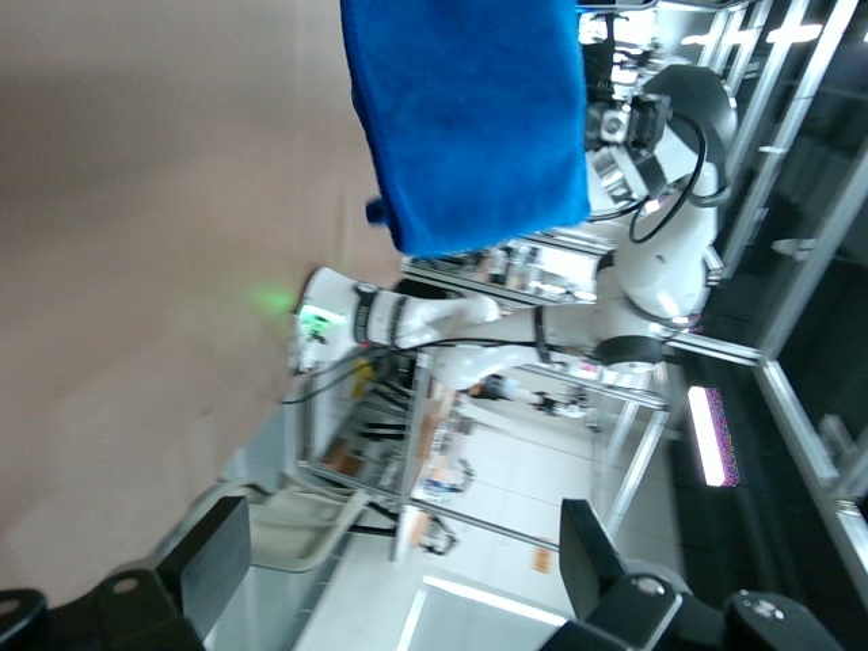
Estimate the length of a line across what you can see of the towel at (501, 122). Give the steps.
True size ≈ 10.0 cm
Edge pixels: (364, 130), (585, 118)
Size in pixels = sqrt((585 - 364)^2 + (130 - 118)^2) = 221 px
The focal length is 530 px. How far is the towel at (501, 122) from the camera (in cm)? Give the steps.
Depth = focal length * true size / size in pixels = 530 * 10.0 / 221 = 24.0 cm
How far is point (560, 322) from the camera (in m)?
0.946
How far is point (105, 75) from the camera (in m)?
0.514
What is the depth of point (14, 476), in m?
0.530
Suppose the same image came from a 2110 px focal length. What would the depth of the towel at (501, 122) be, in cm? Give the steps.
Depth = focal length * true size / size in pixels = 2110 * 10.0 / 221 = 95.5 cm
